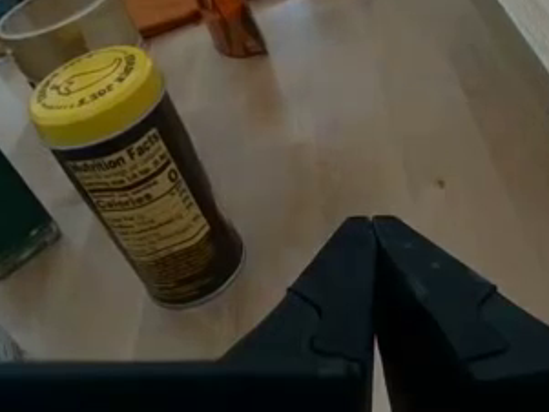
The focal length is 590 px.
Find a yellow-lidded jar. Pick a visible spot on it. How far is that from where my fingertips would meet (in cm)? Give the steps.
Where the fingertips would meet: at (376, 242), depth ≈ 10.9 cm
Yellow-lidded jar: at (104, 117), depth ≈ 20.5 cm
Ahead = object depth - fingertip depth = 20.5 - 10.9 = 9.6 cm
Right of the fingertips ≈ -8.5 cm
Down from the fingertips ≈ -2.7 cm
Straight-line distance = sqrt(ahead^2 + right^2 + down^2) = sqrt(9.6^2 + (-8.5)^2 + (-2.7)^2) = 13.1 cm
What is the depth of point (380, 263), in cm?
8.6
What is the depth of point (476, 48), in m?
0.363
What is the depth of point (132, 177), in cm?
22.0
